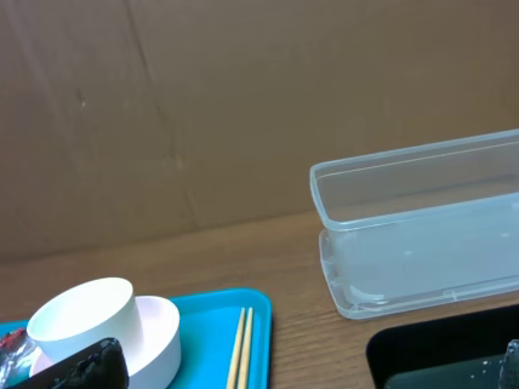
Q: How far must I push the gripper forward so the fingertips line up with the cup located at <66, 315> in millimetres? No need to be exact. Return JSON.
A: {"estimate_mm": 186}
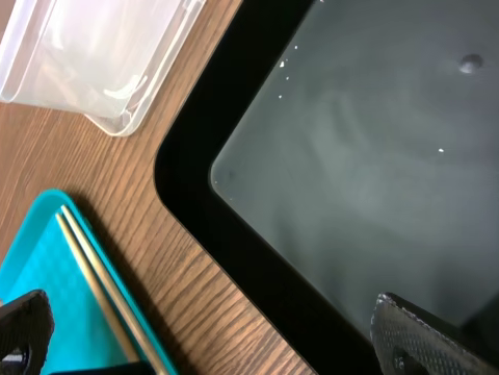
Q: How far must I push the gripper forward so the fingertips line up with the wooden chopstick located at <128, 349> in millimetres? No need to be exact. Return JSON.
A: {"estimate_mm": 98}
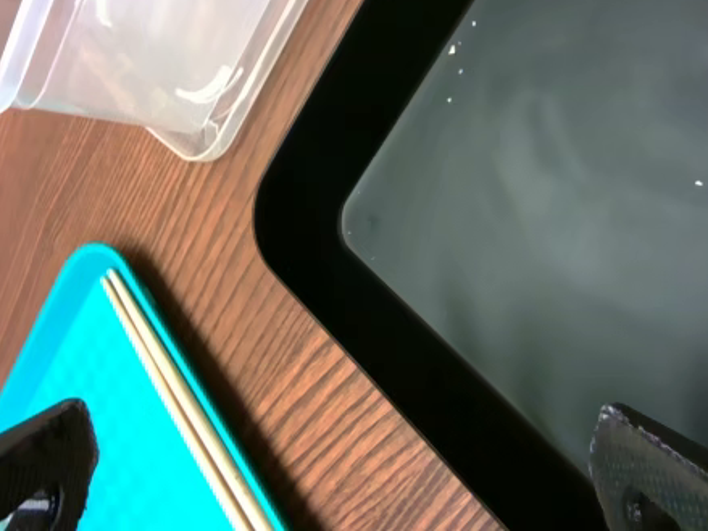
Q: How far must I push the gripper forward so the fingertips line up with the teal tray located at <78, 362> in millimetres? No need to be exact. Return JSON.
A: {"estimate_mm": 193}
